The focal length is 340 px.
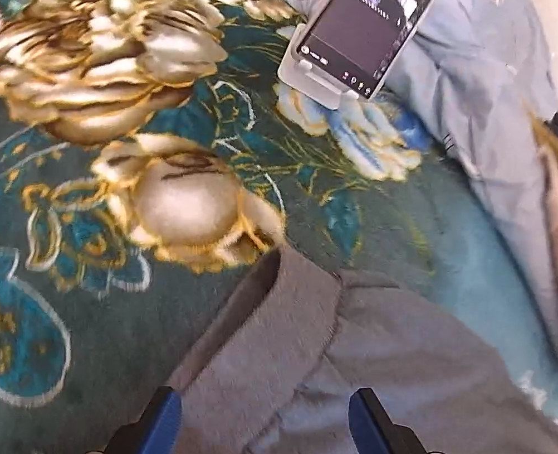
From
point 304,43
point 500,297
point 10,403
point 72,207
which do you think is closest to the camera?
point 10,403

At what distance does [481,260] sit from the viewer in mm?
318

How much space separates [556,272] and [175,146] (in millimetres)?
433

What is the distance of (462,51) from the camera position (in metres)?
0.298

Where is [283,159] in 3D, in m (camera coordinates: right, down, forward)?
(0.004, -0.049, 0.249)

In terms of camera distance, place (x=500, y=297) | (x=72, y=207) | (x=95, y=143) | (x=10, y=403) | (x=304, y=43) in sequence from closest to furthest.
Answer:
1. (x=10, y=403)
2. (x=72, y=207)
3. (x=95, y=143)
4. (x=304, y=43)
5. (x=500, y=297)

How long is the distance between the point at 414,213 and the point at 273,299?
0.611 ft

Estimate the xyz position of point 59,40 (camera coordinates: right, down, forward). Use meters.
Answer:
(-0.165, -0.160, 0.203)

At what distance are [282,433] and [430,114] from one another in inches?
13.17

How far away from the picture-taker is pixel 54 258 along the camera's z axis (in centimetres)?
15.4

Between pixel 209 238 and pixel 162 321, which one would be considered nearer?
pixel 162 321

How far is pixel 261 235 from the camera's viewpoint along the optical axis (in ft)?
0.708

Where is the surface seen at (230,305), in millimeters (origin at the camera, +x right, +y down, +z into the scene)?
(-27, 44, 186)

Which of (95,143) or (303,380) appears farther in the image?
(95,143)

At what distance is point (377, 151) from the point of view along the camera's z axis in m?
0.302

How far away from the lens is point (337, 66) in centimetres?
24.8

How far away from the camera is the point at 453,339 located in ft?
0.705

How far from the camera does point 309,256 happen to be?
0.225m

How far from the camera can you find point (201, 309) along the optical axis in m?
0.181

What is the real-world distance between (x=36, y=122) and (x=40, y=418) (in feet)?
0.576

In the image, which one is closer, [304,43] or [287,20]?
[304,43]

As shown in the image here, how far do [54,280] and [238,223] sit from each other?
4.46 inches

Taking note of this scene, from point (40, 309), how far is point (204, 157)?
0.137 m
